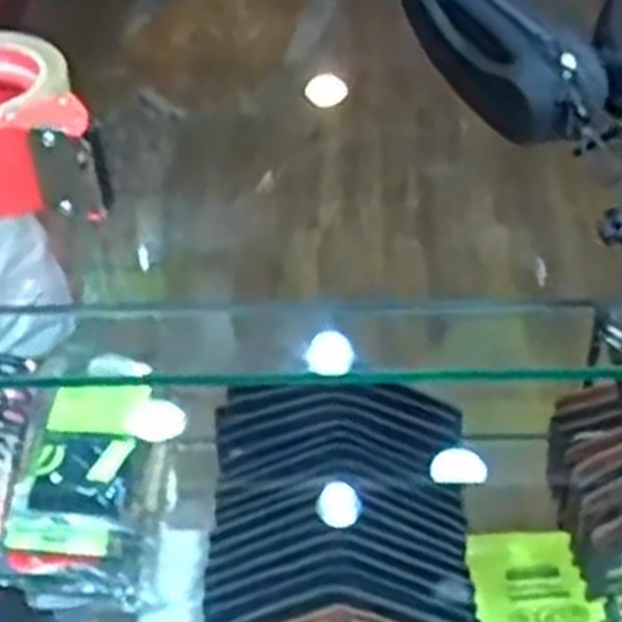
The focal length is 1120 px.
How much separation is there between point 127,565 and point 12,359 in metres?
0.25

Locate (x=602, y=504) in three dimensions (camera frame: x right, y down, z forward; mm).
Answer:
(236, 157, 904)

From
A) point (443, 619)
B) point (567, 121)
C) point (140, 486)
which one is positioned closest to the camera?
point (567, 121)

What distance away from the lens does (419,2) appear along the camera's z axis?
25.89 inches

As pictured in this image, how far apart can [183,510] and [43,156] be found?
1.988 ft

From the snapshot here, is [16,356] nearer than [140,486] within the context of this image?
No

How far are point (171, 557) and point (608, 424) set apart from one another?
1.493ft

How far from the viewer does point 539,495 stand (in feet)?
3.86

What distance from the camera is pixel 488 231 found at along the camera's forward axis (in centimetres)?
267.3

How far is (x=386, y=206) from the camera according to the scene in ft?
7.81

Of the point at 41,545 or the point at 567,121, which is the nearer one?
the point at 567,121

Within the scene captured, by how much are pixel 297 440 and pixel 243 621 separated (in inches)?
6.70

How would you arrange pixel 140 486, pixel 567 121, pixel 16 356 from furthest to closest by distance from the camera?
pixel 16 356 > pixel 140 486 > pixel 567 121

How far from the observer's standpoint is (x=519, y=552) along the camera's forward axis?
43.58 inches

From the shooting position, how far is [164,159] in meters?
2.75

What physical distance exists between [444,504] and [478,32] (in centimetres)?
41.5

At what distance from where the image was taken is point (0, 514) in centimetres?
92.6

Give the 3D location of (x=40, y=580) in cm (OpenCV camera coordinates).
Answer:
(-23.0, 22.9, 95.3)

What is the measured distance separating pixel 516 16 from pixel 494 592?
653mm

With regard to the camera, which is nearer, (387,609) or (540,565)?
(387,609)

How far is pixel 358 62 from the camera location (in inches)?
101.96

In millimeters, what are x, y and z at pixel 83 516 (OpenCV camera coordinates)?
(-185, 167, 915)

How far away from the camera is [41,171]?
586mm
